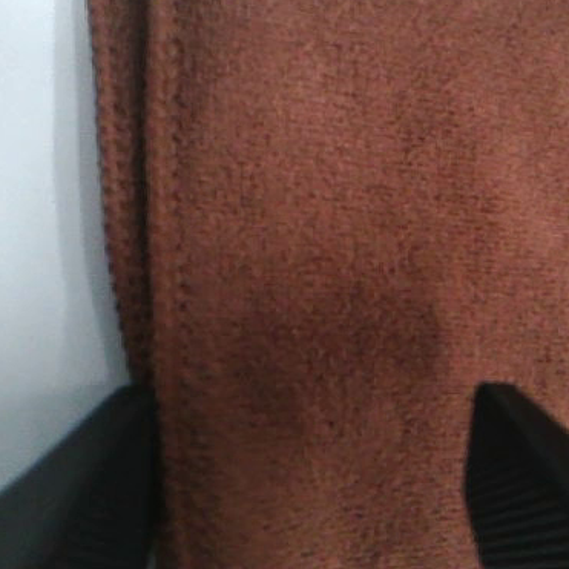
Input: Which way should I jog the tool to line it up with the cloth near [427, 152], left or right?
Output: Right, judging by the image.
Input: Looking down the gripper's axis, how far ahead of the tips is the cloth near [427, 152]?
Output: Estimated 1.7 inches.
